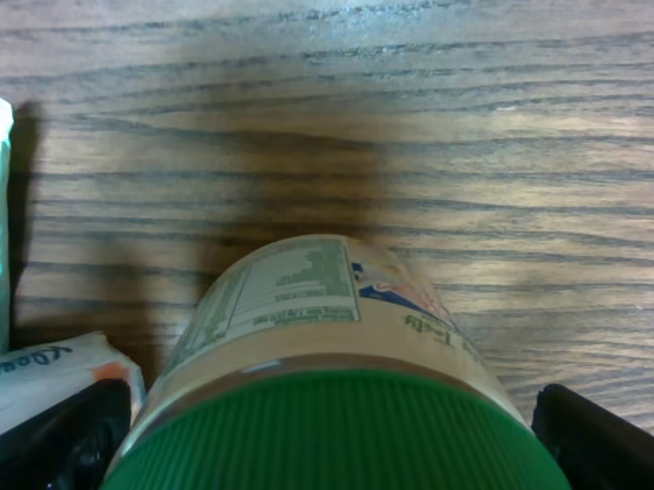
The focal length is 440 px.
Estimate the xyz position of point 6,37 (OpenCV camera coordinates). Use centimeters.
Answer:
(-6.8, -4.4, 9.5)

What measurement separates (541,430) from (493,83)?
78 millimetres

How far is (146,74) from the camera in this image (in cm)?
9.8

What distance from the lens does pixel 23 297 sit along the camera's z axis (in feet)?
0.367

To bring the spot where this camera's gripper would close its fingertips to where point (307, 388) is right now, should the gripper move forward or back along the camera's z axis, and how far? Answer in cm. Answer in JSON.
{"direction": "back", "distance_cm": 3.9}

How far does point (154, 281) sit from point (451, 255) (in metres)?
0.076

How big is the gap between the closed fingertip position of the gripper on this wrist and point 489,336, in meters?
0.051

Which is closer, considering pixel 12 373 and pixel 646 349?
pixel 12 373

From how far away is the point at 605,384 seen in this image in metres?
0.128

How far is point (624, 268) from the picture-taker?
11.7 cm

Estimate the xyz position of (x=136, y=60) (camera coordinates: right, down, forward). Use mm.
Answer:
(-42, -41, 97)

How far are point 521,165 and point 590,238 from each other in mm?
29

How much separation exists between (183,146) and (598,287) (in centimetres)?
11.4

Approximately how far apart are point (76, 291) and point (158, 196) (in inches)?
1.31

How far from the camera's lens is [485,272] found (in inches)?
4.54

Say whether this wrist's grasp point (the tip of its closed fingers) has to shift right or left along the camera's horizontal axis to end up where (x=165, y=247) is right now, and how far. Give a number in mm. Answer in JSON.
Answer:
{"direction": "left", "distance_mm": 41}

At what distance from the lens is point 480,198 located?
0.359 feet

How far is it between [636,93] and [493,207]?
0.043 m

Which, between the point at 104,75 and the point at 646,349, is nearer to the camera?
the point at 104,75

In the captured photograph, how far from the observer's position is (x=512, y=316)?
120mm

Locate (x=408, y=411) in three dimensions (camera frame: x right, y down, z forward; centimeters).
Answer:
(1.0, 2.1, 5.5)

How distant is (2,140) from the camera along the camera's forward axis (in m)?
0.089

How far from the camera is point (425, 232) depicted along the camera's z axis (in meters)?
0.112

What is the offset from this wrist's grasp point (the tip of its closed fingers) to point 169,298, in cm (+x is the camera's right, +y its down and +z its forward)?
(-4.2, -2.1, 1.9)

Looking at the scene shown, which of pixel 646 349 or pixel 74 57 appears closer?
pixel 74 57
